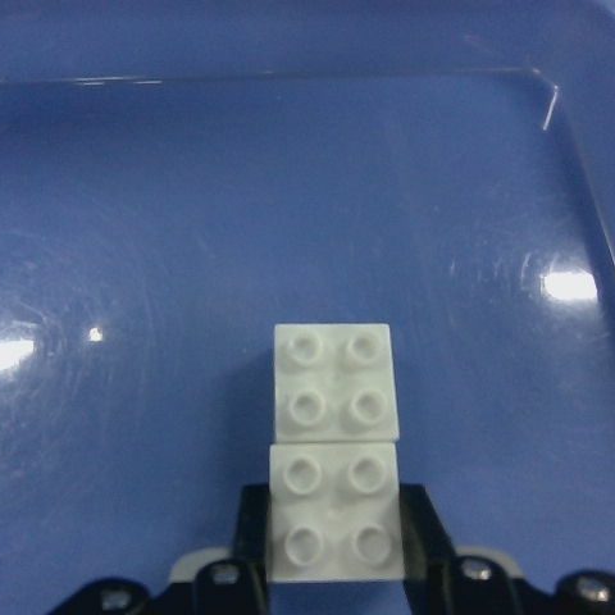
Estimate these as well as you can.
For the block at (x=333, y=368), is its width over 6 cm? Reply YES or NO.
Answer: NO
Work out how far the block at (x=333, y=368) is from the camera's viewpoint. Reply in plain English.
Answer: The block at (x=333, y=368) lies at roughly 15.7 cm from the camera.
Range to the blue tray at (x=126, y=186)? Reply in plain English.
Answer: The depth of the blue tray at (x=126, y=186) is 20.0 cm.
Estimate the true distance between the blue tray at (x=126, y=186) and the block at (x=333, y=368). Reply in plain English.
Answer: The blue tray at (x=126, y=186) and the block at (x=333, y=368) are 9.8 cm apart.
